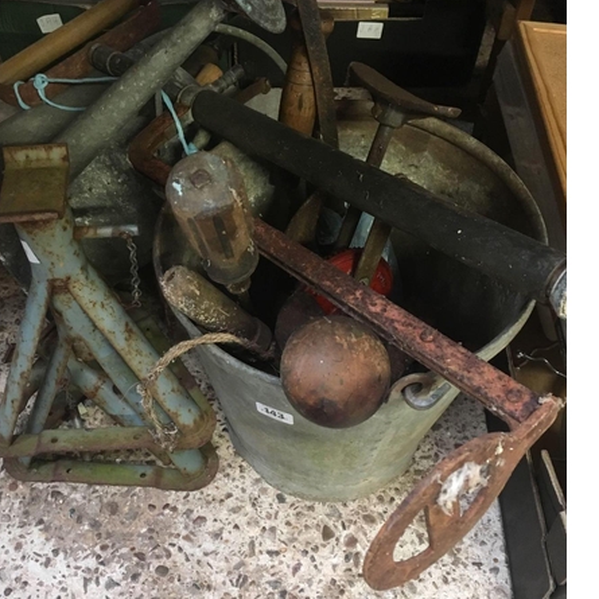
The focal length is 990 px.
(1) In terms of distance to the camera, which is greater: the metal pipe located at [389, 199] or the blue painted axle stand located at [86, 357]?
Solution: blue painted axle stand
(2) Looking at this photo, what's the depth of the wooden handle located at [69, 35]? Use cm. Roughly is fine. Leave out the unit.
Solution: 112
